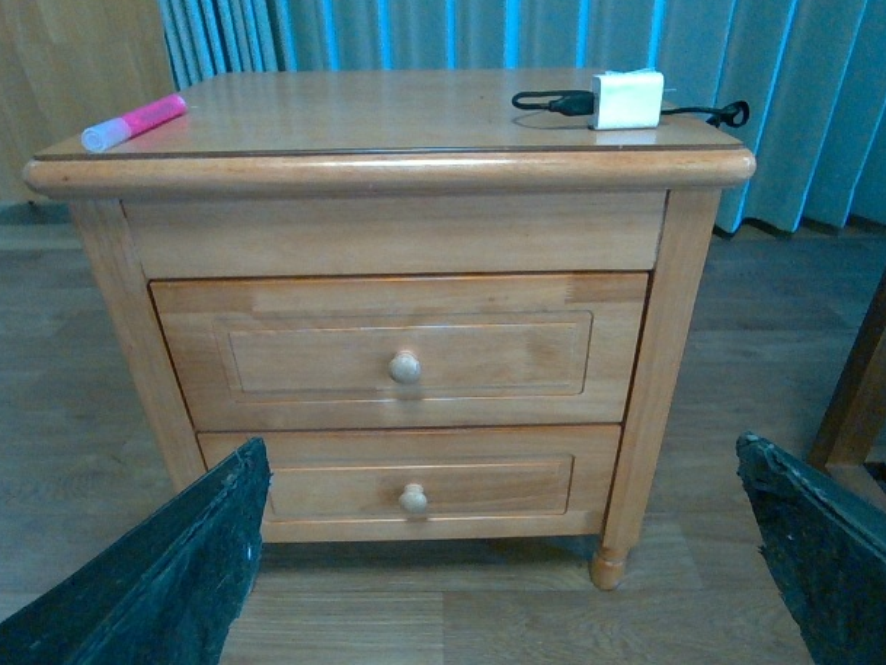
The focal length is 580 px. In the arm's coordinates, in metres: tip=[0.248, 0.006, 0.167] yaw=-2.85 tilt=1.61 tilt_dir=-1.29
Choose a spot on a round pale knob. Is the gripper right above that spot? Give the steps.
Round pale knob: at (403, 367)
Going straight down, the gripper lands: below the picture
Offset right in the picture ≈ -0.048 m
Offset up in the picture ≈ 0.305 m
Picture right, in the arm's axes = (cos(yaw), sin(yaw)) = (cos(-2.85), sin(-2.85)) = (-0.958, -0.287)
Picture up, in the arm's axes = (-sin(yaw), cos(yaw)) = (0.287, -0.958)
Move = offset right · picture right + offset up · picture up = -0.048 · (-0.958, -0.287) + 0.305 · (0.287, -0.958) = (0.134, -0.278) m
New position = tip + move = (0.248, 0.006) + (0.134, -0.278) = (0.382, -0.272) m
Distance to move = √(0.134² + (-0.278)²) = 0.309 m
Lined up (within 0.02 m)? 0.309 ≥ 0.02, so no
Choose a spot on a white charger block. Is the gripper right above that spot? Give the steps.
White charger block: at (627, 98)
Going straight down, the gripper lands: below the picture
Offset right in the picture ≈ 0.121 m
Offset up in the picture ≈ 0.362 m
Picture right, in the arm's axes = (cos(yaw), sin(yaw)) = (cos(-2.85), sin(-2.85)) = (-0.958, -0.287)
Picture up, in the arm's axes = (-sin(yaw), cos(yaw)) = (0.287, -0.958)
Move = offset right · picture right + offset up · picture up = 0.121 · (-0.958, -0.287) + 0.362 · (0.287, -0.958) = (-0.012, -0.382) m
New position = tip + move = (0.248, 0.006) + (-0.012, -0.382) = (0.236, -0.376) m
Distance to move = √((-0.012)² + (-0.382)²) = 0.382 m
Lined up (within 0.02 m)? 0.382 ≥ 0.02, so no
